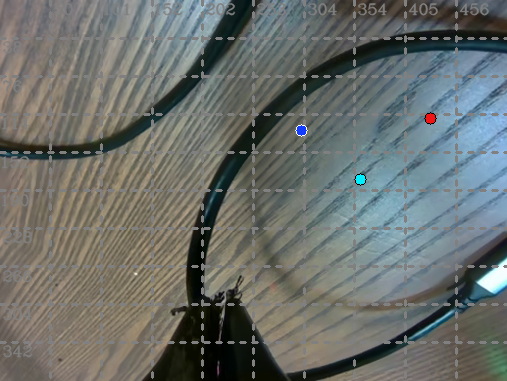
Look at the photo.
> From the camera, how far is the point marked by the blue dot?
~122mm
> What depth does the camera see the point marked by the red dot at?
~114mm
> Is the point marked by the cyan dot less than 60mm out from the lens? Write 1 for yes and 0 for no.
0
